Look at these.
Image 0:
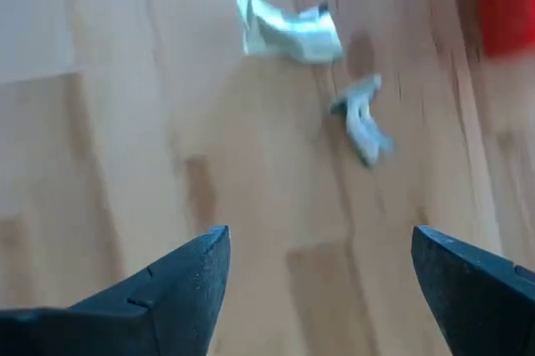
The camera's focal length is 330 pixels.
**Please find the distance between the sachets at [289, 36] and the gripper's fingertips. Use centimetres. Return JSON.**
{"estimate_cm": 11}

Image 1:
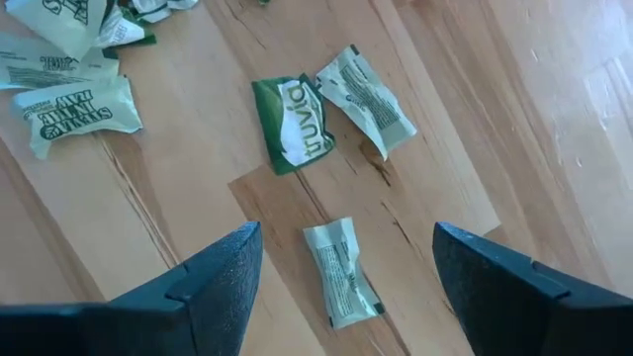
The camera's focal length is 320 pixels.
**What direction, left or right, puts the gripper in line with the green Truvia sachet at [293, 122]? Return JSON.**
{"estimate": "left"}

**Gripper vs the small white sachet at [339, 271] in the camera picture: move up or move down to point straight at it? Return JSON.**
{"estimate": "down"}

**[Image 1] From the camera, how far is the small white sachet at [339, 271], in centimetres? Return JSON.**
{"estimate_cm": 18}

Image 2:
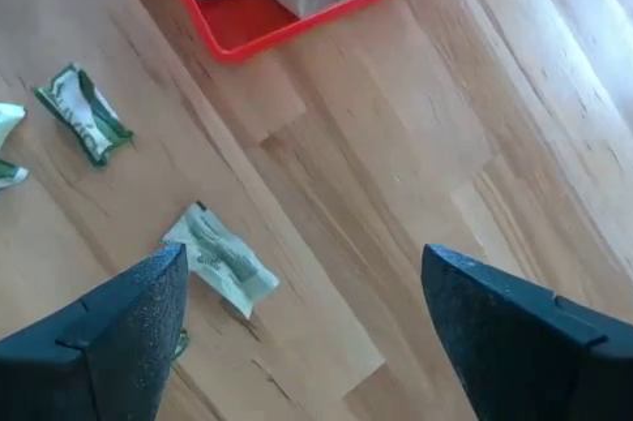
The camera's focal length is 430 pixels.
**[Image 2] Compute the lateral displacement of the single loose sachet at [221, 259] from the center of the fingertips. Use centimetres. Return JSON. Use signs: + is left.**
{"left_cm": 4}

